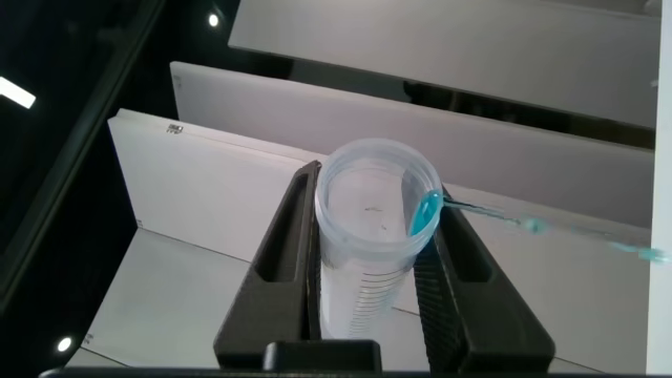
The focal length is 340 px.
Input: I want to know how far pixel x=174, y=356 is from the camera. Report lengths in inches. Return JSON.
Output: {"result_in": 44.1}
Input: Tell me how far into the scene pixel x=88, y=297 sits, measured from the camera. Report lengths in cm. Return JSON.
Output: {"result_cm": 261.1}
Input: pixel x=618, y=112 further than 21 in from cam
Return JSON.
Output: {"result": true}
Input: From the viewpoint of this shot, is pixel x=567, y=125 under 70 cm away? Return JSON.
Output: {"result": false}
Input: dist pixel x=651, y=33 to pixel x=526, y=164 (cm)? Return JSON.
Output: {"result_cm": 86.1}
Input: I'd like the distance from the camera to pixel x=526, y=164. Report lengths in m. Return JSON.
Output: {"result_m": 0.947}
